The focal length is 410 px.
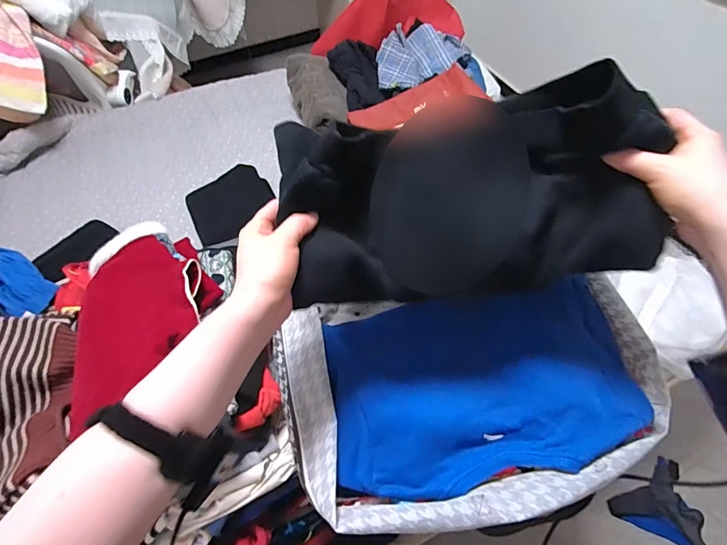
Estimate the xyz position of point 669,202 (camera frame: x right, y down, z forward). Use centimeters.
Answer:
(26.1, -6.0, 34.9)

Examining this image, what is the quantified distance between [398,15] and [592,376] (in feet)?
5.321

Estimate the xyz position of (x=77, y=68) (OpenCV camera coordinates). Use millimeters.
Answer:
(-1040, -744, 1503)

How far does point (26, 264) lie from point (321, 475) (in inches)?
43.03

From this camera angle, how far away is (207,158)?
5.028 feet

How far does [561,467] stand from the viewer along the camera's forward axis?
0.465 metres

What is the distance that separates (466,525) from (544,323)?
27.3cm

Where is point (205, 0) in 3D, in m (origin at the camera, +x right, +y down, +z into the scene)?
(-0.702, -1.213, 1.834)

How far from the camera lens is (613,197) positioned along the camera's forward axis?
39.1 cm

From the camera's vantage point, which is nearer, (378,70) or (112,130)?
(378,70)

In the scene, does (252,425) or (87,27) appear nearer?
(252,425)

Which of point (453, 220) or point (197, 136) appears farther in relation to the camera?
point (197, 136)

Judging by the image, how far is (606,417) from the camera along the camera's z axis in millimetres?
475

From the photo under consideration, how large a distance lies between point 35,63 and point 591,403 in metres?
1.786

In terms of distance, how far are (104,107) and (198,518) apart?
1.638m

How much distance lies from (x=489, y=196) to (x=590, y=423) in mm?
291

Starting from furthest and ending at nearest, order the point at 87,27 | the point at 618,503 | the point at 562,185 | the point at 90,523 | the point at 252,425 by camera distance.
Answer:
the point at 87,27 > the point at 618,503 > the point at 252,425 > the point at 562,185 > the point at 90,523

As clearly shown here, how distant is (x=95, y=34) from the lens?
5.132 feet

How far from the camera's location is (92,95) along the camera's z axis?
5.304 ft

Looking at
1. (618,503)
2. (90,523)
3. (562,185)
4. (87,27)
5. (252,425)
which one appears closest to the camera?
(90,523)

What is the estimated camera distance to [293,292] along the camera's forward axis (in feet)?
1.305

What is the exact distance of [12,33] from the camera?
1.284m

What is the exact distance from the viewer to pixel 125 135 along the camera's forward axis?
1591 mm
